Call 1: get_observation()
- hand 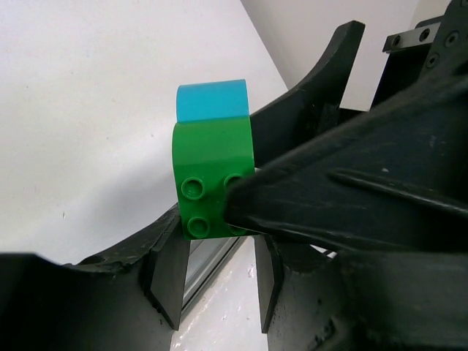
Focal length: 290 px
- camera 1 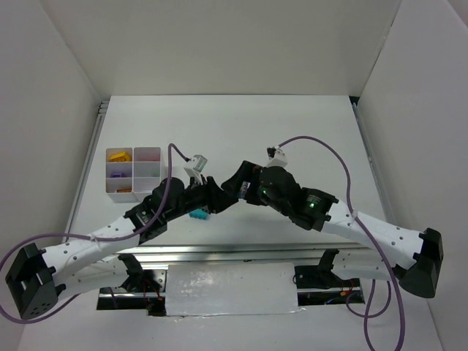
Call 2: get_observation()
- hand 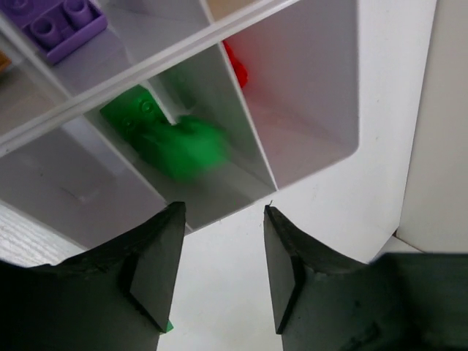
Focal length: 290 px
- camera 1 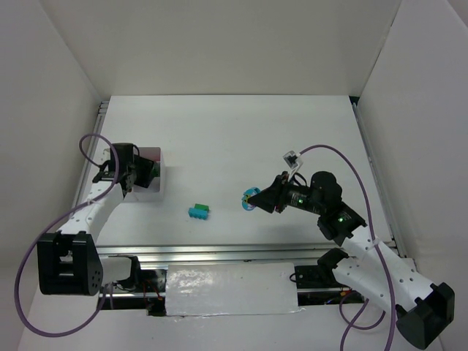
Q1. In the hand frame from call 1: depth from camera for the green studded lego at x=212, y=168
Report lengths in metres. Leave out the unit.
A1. 0.110

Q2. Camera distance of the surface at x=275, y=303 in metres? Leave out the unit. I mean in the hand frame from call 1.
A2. 0.076

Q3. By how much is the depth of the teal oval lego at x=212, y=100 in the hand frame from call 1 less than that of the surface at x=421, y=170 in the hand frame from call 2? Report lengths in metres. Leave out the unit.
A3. 0.551

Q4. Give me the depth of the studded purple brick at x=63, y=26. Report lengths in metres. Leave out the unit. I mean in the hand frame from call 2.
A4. 0.122

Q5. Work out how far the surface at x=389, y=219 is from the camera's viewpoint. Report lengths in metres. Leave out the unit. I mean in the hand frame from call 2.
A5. 0.786

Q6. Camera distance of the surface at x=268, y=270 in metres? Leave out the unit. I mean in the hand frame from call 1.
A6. 0.089

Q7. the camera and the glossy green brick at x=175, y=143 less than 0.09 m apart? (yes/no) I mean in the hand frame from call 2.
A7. no

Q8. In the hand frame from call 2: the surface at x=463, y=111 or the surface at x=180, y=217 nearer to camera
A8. surface at x=180, y=217

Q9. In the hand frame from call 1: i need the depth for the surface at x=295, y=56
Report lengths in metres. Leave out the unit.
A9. 0.672

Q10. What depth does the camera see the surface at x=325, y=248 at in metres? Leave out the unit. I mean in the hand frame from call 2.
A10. 0.088

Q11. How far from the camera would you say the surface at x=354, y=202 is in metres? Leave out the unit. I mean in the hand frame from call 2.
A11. 0.561

